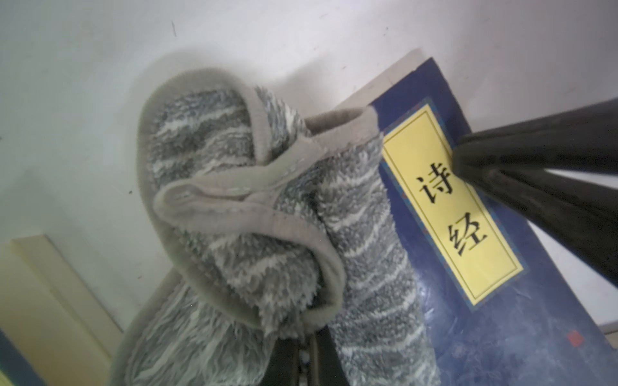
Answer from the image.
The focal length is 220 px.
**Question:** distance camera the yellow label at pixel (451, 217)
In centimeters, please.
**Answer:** ~10.8 cm.

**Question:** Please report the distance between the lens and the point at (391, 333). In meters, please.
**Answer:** ~0.090 m.

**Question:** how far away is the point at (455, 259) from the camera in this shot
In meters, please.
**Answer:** ~0.110 m.

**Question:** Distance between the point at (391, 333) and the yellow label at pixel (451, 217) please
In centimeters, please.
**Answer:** ~6.0 cm.

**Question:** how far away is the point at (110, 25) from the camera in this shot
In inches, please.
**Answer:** ~3.3 in.

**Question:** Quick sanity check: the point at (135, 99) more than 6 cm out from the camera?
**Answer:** Yes.

